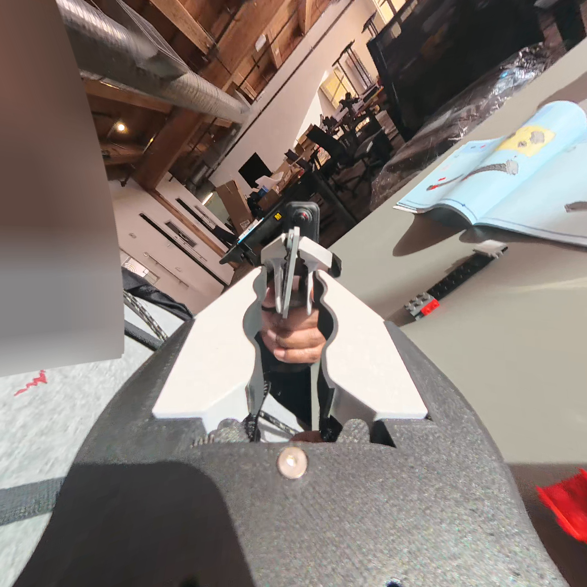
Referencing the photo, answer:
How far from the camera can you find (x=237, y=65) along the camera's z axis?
4499mm

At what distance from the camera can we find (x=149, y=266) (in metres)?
4.21

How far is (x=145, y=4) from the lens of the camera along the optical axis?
119.02 inches

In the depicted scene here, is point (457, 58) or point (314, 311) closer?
point (314, 311)

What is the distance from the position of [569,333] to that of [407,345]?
0.450 feet

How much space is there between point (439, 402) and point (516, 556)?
0.03 m

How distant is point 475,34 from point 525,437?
1.36 m

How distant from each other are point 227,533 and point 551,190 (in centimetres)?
31.8

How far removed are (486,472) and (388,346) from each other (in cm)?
3.8

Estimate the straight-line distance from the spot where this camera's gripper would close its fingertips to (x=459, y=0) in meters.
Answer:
1.38

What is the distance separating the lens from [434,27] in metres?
0.94

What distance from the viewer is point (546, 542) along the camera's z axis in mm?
105

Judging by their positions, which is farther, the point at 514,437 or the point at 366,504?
the point at 514,437

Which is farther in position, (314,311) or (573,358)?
(314,311)

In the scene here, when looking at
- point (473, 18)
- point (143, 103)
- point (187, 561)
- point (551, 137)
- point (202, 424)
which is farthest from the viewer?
point (143, 103)

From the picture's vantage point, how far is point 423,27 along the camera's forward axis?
0.96 metres

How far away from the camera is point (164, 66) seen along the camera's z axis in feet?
8.22

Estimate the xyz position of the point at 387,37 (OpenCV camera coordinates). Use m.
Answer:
(0.395, -1.080, 1.039)

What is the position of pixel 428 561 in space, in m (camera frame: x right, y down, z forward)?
(0.022, 0.043, 0.039)

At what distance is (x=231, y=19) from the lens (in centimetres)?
407.1

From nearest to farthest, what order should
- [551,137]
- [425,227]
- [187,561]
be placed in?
1. [187,561]
2. [551,137]
3. [425,227]

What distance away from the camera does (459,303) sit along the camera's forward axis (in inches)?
8.28

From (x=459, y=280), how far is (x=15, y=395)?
331 mm

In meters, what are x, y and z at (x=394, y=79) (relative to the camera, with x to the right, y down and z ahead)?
(0.453, -0.958, 1.102)

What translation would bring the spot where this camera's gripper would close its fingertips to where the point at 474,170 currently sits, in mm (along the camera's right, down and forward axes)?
(202, -122, 121)

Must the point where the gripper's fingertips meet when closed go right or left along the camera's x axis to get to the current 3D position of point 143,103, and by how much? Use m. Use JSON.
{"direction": "left", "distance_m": 2.324}

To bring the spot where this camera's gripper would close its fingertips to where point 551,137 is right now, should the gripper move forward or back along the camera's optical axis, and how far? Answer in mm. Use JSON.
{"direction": "forward", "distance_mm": 80}
